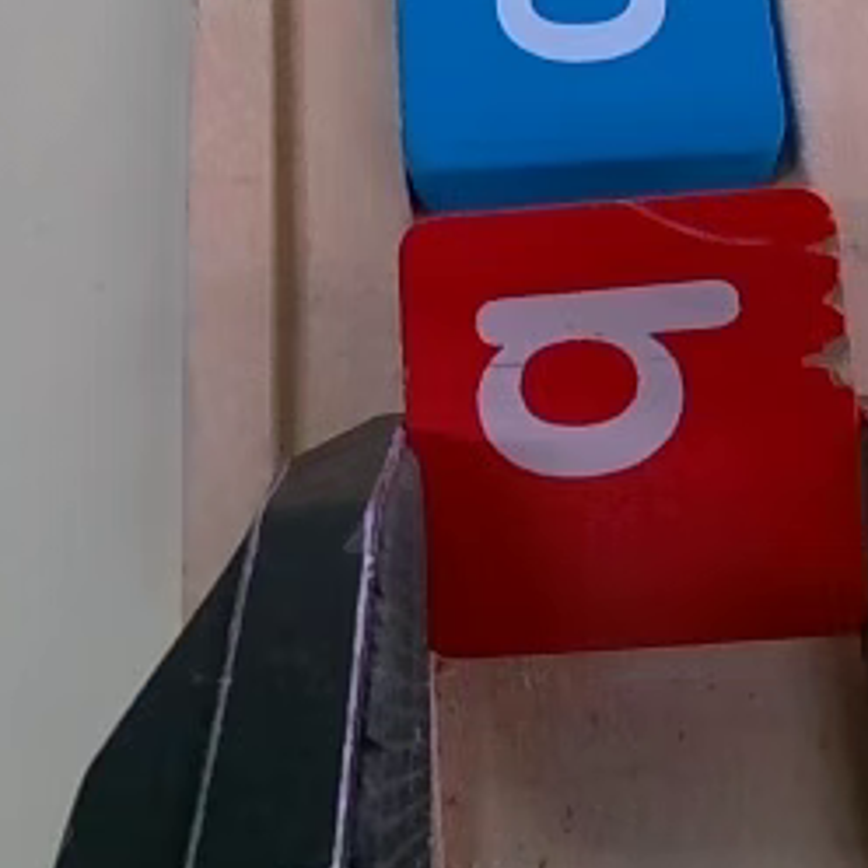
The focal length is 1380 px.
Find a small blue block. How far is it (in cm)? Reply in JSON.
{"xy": [589, 57], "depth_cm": 11.2}
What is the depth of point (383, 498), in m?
0.083
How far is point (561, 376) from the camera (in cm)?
9.5
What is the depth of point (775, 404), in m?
0.093
